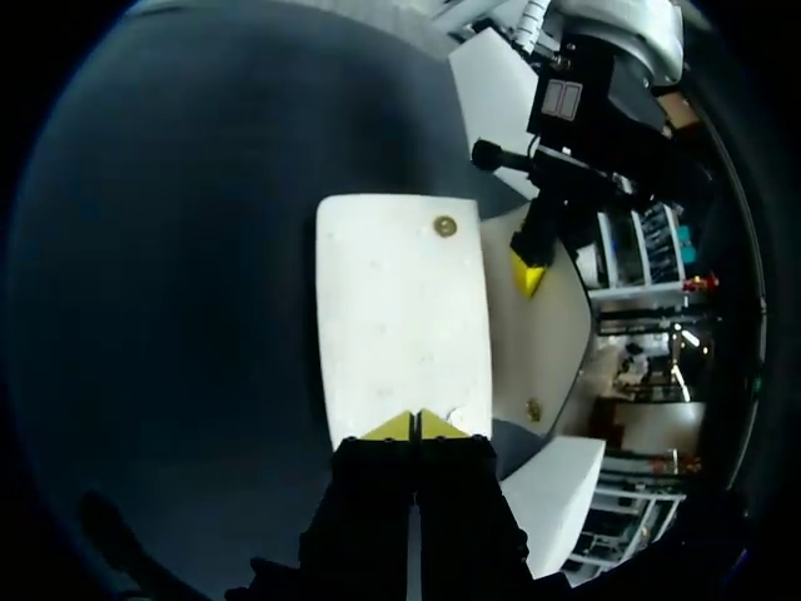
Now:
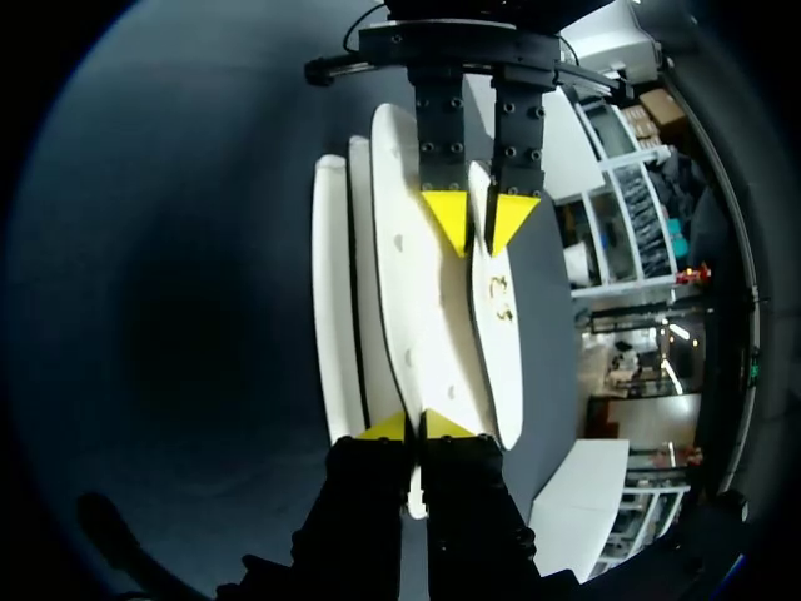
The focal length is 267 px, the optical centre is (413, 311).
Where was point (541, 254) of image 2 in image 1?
hidden
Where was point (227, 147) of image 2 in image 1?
[257, 213]
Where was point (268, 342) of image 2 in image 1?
[290, 340]
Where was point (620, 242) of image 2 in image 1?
[633, 244]
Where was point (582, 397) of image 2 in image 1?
[589, 398]
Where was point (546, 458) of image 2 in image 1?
[516, 447]
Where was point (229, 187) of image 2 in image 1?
[262, 244]
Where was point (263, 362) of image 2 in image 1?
[287, 351]
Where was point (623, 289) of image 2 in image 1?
[631, 293]
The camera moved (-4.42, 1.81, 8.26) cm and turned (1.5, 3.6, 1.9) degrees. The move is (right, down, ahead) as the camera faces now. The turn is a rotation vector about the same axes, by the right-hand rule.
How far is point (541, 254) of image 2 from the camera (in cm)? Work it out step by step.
Same point in image 1: hidden, so can't triangulate
Depth: about 39.9 cm
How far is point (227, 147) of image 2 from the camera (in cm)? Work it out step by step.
Same point in image 1: (257, 213)
Lens distortion: too large to triangulate
Depth: about 10.1 cm
